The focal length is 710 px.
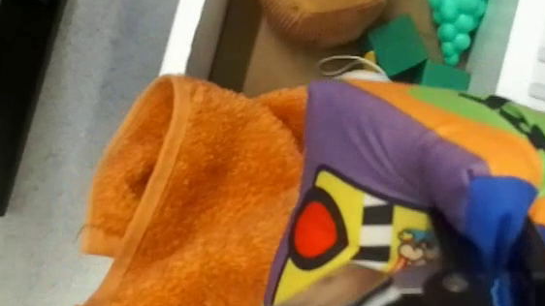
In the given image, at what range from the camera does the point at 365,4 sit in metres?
0.372

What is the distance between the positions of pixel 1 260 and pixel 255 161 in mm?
669

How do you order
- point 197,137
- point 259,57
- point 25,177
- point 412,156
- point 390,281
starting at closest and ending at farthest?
point 390,281 → point 412,156 → point 197,137 → point 259,57 → point 25,177

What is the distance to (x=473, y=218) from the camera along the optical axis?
14.1 cm

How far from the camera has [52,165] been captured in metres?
0.915

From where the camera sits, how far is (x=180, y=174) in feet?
1.052

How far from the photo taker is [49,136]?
916 mm

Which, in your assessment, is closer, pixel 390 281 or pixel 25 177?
pixel 390 281

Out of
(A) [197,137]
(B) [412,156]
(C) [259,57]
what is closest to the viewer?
(B) [412,156]

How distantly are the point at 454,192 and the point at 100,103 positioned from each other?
0.816 meters

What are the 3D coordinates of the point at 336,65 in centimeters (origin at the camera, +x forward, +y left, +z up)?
(41.2, -3.7, 5.1)

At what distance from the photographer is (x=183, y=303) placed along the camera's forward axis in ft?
0.967

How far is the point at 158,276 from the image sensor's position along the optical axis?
301 mm

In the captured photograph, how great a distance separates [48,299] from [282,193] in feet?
2.162

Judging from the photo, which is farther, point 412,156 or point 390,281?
point 412,156

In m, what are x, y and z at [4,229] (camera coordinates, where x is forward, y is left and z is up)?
(0.910, 0.319, -0.093)

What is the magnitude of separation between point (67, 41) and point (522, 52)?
69.8 cm

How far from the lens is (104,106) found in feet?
3.014

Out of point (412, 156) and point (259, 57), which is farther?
point (259, 57)

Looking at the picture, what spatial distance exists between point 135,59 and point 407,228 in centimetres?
79.8

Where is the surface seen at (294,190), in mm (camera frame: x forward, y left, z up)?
(327, -10, -17)

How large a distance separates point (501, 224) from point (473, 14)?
281 mm

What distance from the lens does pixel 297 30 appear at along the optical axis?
0.383 m
